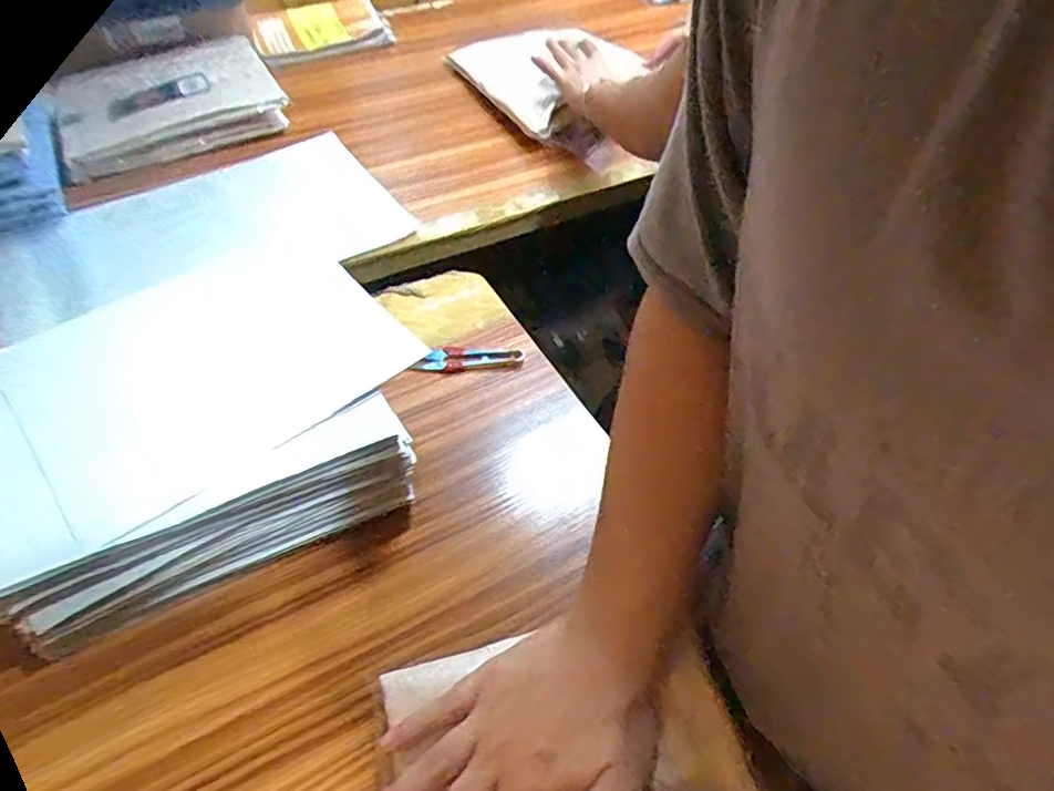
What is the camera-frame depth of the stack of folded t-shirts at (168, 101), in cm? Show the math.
Edges: (60, 149), (286, 93)
Actual span across the line of sight ≈ 27.8 cm
Apparent span = √((286 - 60)² + (149 - 93)²) = 233 px
Focal length ≈ 650 px
Distance from the camera = focal length × actual span / apparent span = 650 × 27.8 / 233 = 77.6 cm
